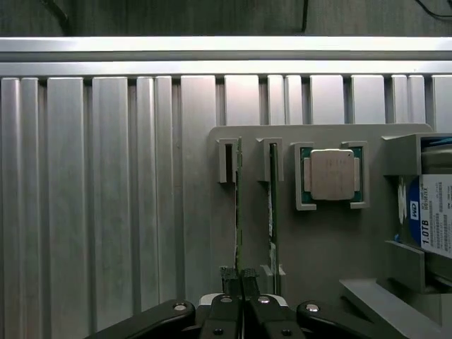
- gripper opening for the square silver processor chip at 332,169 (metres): 0.038
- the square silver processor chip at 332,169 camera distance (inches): 9.2
